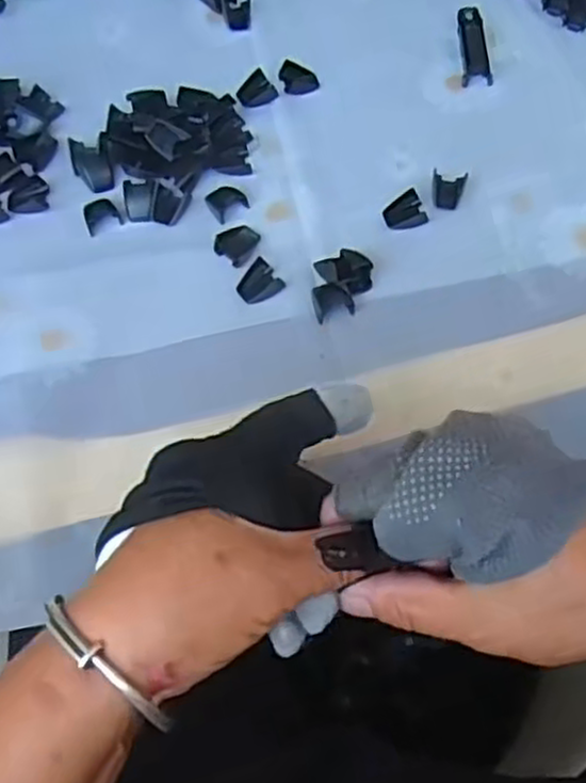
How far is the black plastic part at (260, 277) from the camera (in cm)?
41.4
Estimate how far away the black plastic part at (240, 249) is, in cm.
42.4
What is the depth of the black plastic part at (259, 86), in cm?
47.8
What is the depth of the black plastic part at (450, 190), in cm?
44.3
